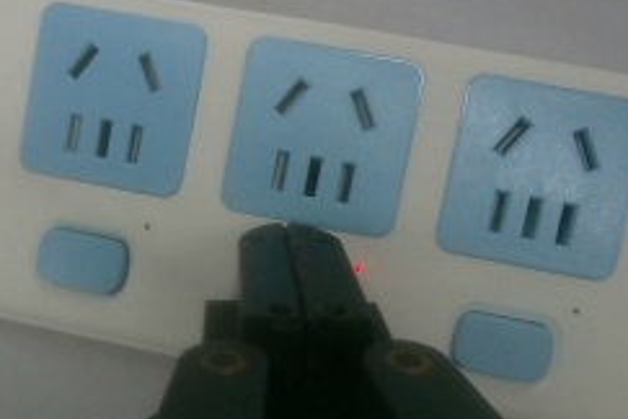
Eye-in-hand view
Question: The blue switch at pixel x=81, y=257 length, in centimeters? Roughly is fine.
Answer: 2 cm

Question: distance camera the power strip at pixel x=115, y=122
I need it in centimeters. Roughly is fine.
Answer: 11 cm

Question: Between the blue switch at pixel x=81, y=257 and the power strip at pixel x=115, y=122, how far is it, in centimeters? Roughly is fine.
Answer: 3 cm

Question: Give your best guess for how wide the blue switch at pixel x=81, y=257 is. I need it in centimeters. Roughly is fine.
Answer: 1 cm

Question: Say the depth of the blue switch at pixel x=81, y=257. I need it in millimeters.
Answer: 112 mm

